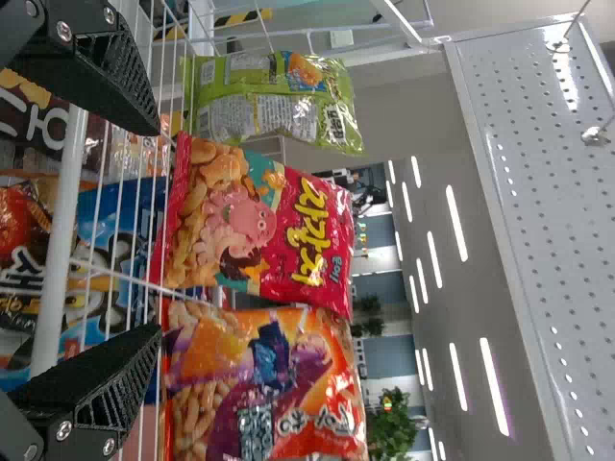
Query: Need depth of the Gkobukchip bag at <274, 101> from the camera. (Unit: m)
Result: 0.447
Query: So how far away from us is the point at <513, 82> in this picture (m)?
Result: 0.498
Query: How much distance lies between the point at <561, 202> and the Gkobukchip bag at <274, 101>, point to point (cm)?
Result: 35.8
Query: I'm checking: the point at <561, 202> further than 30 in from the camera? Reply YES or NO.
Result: NO.
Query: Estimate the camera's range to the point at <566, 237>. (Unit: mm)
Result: 427
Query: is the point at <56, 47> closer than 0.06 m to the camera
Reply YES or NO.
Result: NO.
